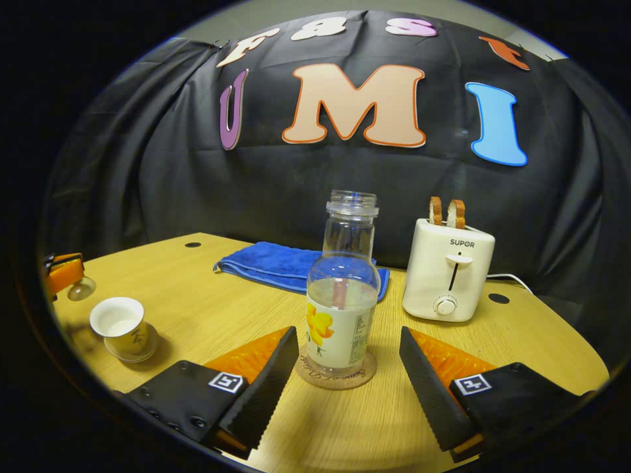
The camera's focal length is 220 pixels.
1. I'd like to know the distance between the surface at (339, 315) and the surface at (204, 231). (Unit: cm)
68.0 cm.
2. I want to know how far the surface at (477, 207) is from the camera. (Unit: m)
0.330 m.
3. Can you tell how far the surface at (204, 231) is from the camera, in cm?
66.5 cm.
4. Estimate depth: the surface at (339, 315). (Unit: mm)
124 mm.
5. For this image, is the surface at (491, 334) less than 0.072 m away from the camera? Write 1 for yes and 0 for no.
0
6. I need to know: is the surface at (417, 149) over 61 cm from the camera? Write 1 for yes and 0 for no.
0
